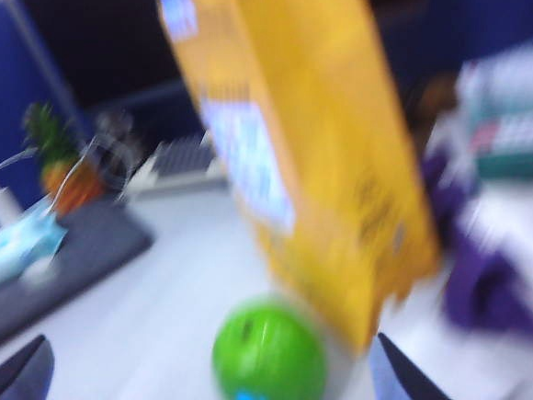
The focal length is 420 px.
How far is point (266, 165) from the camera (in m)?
0.295
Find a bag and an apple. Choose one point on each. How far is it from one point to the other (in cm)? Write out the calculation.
Bag: at (320, 142), depth ≈ 27.3 cm
Apple: at (268, 353), depth ≈ 27.7 cm
Offset across the image ≈ 14.3 cm
Depth offset = 27.7 − 27.3 = 0.4 cm
Distance = √(offset across the image² + depth offset²) = √(14.3² + 0.4²) = 14.3 cm
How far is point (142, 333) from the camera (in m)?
0.447
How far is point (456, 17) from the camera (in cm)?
61.1
